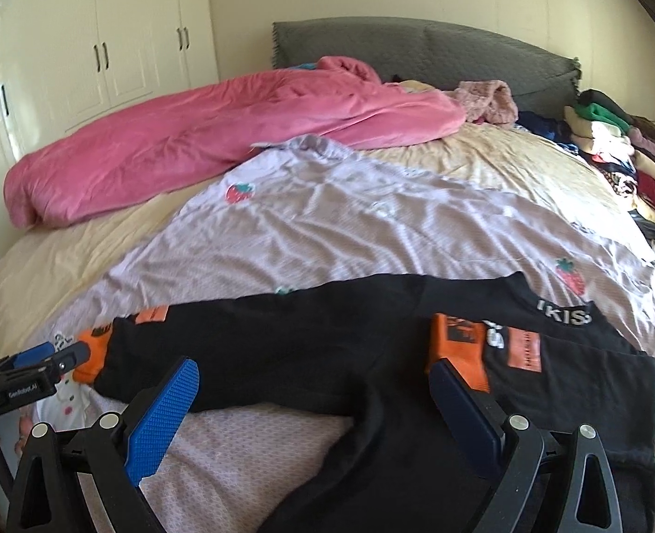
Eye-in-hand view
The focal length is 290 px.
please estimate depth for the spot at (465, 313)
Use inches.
10.3 inches.
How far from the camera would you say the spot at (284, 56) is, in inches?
66.8 inches.
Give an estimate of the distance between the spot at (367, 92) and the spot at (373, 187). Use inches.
20.9 inches.
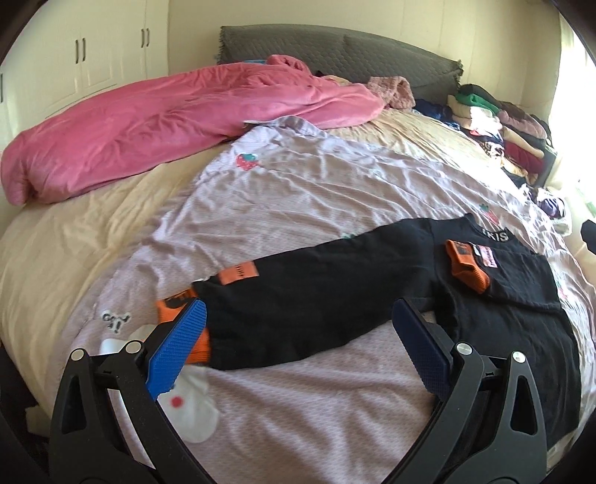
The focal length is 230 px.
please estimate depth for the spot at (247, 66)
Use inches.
31.3 inches.
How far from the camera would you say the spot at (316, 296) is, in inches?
9.2 inches.
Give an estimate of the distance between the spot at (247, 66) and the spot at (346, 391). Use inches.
44.2 inches.
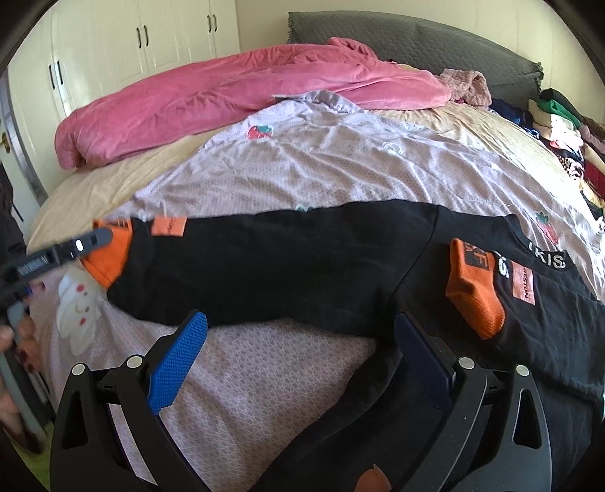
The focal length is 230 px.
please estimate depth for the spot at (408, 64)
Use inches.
46.9 inches.
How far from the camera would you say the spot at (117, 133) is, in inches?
18.1 inches.
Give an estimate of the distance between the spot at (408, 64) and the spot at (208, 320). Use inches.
77.7 inches.
